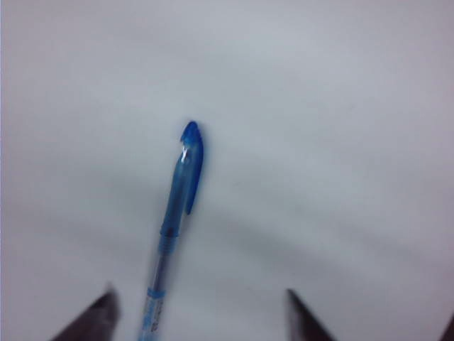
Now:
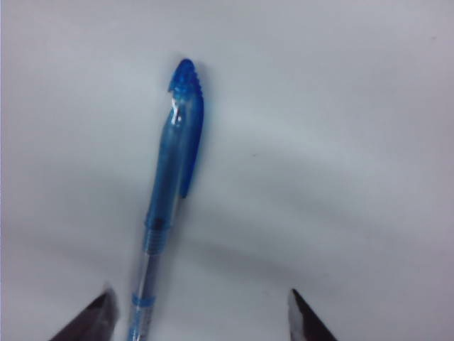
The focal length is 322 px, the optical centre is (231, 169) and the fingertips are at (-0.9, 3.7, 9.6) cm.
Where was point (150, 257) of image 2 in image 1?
[162, 257]
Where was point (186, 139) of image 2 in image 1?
[191, 171]
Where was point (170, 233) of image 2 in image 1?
[178, 240]
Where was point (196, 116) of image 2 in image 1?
[198, 156]
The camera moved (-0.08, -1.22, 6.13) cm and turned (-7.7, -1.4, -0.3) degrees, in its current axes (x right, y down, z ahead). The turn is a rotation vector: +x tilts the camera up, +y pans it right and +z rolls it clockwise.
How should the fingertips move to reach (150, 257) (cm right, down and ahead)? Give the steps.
Same point in image 1: (162, 257)
Lens distortion: small
Without the rotation = (162, 257) rotated by (7.7, 1.4, 0.3) degrees = (172, 211)
Shift in y = 211 − 257 = -46 px
Pixels from centre = 211 − 169 = 42 px
Depth = (focal length × move down − pixels from centre × move ahead) ÷ shift = (322 × (-1.22) − 42 × 6.13) ÷ (-46) = (-392.84 − 257.46) ÷ (-46) = -650.3 ÷ (-46) = 14.1 cm
Right of the camera = (x − centre x) × depth ÷ focal length = (150 − 231) × 14.1 ÷ 322 = -3.5 cm
Down from the camera = (y − centre y) × depth ÷ focal length = (257 − 169) × 14.1 ÷ 322 = 3.9 cm
From the fingertips = (right, down, depth) − fingertips = (-3.5, 3.9, 14.1) − (-0.9, 3.7, 9.6) = (-2.6, 0.2, 4.5) cm
Between the fingers? no
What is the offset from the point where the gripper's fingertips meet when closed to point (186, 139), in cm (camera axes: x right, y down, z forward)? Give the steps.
Same point in image 1: (191, 171)
Lens distortion: small
Without the rotation = (191, 171) rotated by (7.7, 1.4, 0.3) degrees = (199, 127)
Shift in x = 199 − 186 = 13 px
Pixels from centre = 199 − 231 = -32 px
Depth = (focal length × move right − pixels from centre × move ahead) ÷ shift = (322 × (-0.08) − (-32) × 6.13) ÷ 13 = (-25.76 − (-196.16)) ÷ 13 = 170.4 ÷ 13 = 13.1 cm
Right of the camera = (x − centre x) × depth ÷ focal length = (186 − 231) × 13.1 ÷ 322 = -1.8 cm
Down from the camera = (y − centre y) × depth ÷ focal length = (139 − 169) × 13.1 ÷ 322 = -1.2 cm
From the fingertips = (right, down, depth) − fingertips = (-1.8, -1.2, 13.1) − (-0.9, 3.7, 9.6) = (-0.9, -4.9, 3.5) cm
Between the fingers? no
